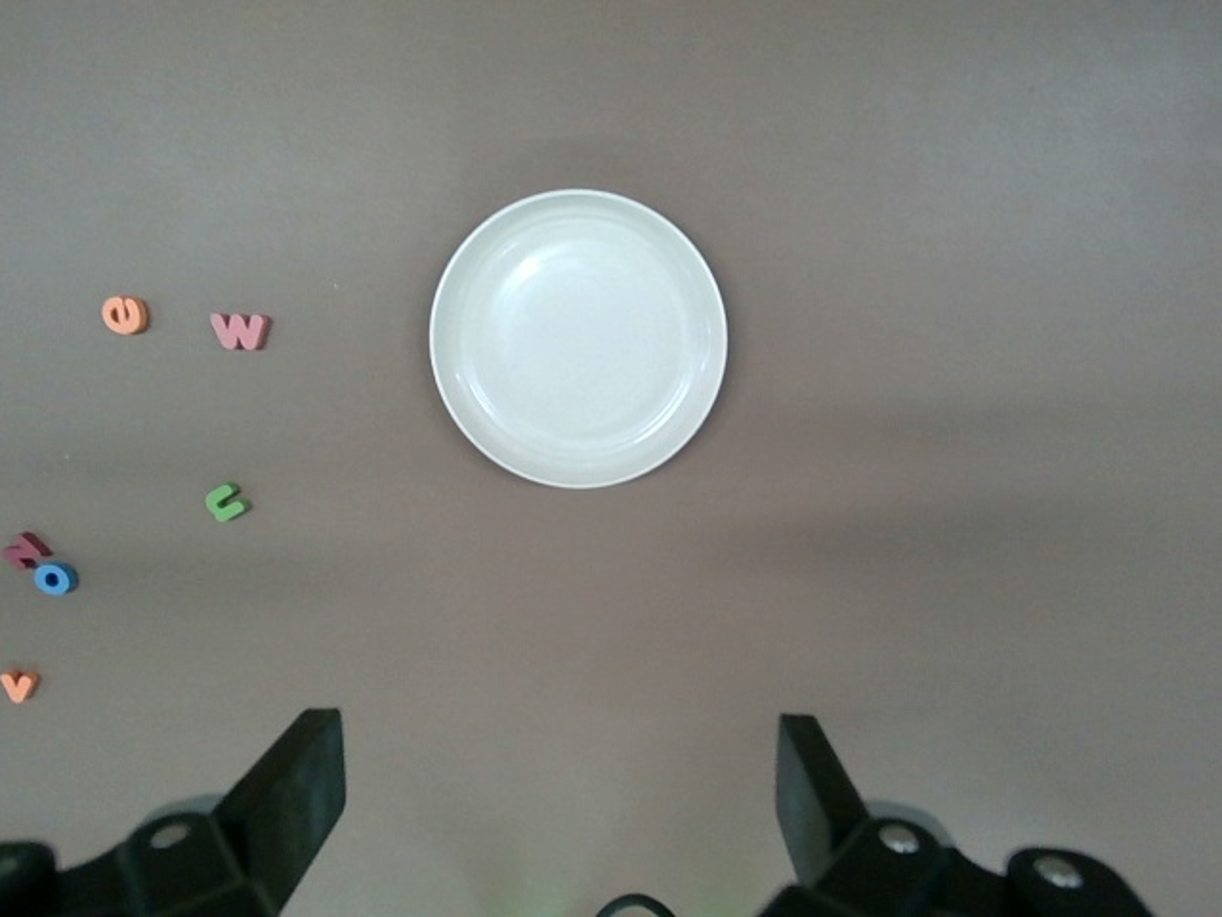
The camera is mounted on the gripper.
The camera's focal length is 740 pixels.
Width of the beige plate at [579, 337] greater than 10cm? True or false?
true
